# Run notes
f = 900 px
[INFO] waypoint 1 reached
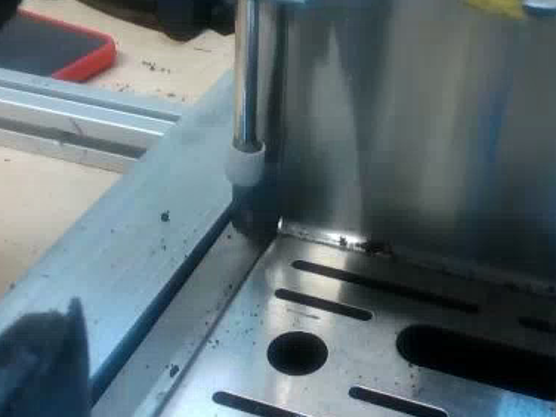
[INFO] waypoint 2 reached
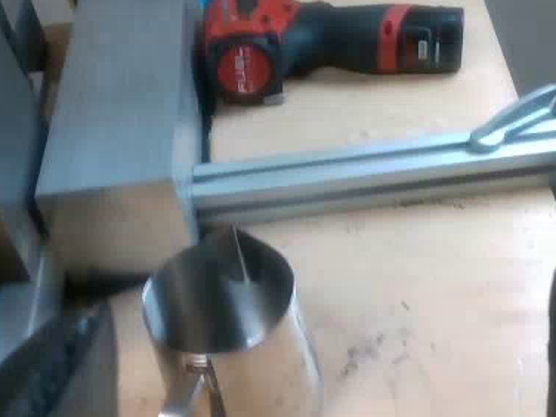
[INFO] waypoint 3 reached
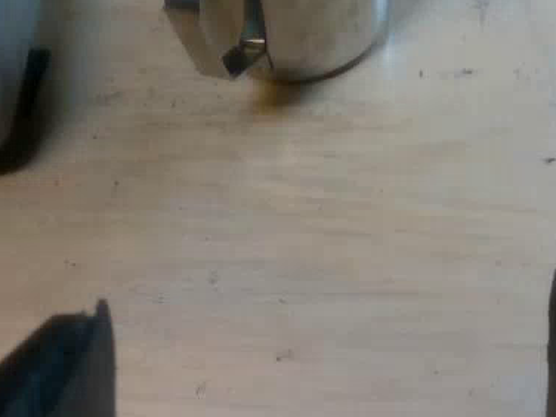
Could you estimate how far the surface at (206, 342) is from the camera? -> The depth is 307 mm.
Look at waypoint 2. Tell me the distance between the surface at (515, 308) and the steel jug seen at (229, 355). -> The distance is about 187 mm.
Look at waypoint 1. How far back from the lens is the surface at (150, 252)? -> Its depth is about 334 mm.
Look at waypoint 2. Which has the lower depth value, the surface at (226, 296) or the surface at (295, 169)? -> The surface at (226, 296) is in front.
